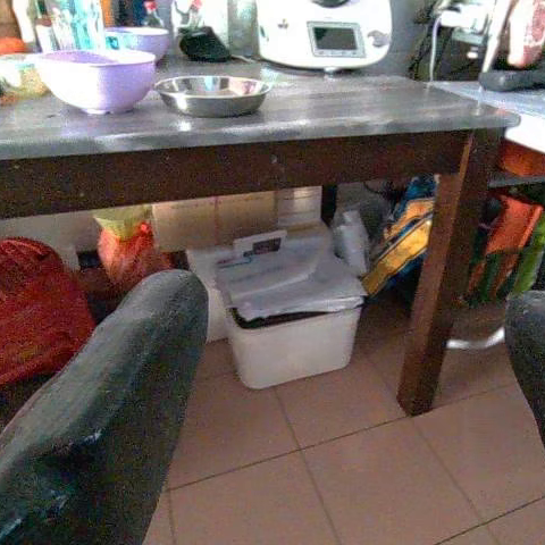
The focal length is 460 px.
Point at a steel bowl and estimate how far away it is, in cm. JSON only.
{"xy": [231, 101], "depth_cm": 58.5}
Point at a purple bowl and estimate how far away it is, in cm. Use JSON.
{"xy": [100, 82], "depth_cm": 54.7}
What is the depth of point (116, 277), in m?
1.126
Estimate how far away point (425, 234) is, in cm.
110.6
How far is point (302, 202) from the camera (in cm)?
123.2
